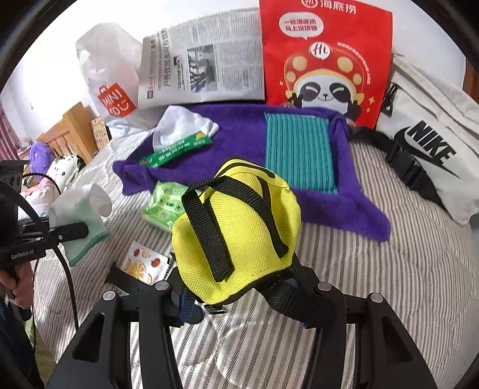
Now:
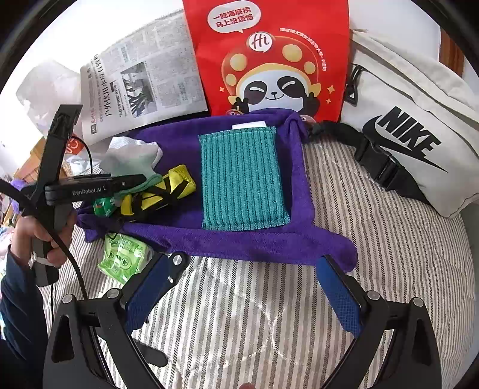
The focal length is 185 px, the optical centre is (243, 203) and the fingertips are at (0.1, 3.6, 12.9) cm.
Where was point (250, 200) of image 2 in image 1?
[307, 170]
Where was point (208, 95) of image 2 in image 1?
[268, 86]
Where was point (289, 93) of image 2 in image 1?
[338, 97]
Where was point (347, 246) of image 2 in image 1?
[384, 220]
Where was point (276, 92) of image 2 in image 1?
[327, 94]
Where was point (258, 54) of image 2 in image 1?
[317, 60]
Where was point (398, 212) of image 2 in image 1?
[419, 208]
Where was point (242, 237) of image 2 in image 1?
[303, 194]
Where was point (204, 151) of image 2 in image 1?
[269, 127]
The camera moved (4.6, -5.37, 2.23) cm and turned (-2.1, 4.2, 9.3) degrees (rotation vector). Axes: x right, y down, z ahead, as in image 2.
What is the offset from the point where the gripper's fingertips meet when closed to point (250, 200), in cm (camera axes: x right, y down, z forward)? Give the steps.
In image 1: (307, 170)
Lens distortion: too large to triangulate
Depth ≈ 18.7 cm
Right of the camera = (x − centre x) × depth ÷ focal length = (250 − 243) × 18.7 ÷ 185 = 0.7 cm
Down from the camera = (y − centre y) × depth ÷ focal length = (200 − 203) × 18.7 ÷ 185 = -0.3 cm
Offset = (right, down, depth) − fingertips = (0.7, -0.3, 18.7) − (0.1, 3.6, 12.9) = (0.6, -3.9, 5.8) cm
If I closed now, would that point be between the fingertips? no
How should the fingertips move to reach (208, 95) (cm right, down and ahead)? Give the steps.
In image 1: (268, 86)
Lens distortion: too large to triangulate
Depth ≈ 26.5 cm
Right of the camera ≈ -5.8 cm
Down from the camera ≈ -18.1 cm
Offset = (right, down, depth) − fingertips = (-5.8, -18.1, 26.5) − (0.1, 3.6, 12.9) = (-5.9, -21.7, 13.6) cm
If I closed now, would that point be between the fingertips? no
